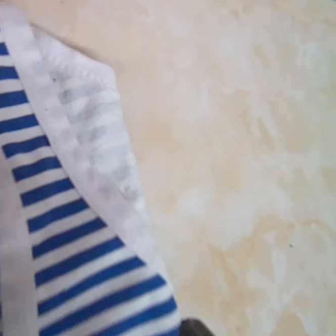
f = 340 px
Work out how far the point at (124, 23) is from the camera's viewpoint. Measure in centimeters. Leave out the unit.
17.6
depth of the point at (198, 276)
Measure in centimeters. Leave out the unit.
17.1
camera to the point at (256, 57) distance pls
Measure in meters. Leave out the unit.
0.233
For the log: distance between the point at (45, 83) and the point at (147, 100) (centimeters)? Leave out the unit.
5.4
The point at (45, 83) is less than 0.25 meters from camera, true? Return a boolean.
true
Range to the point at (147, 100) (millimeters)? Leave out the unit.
174
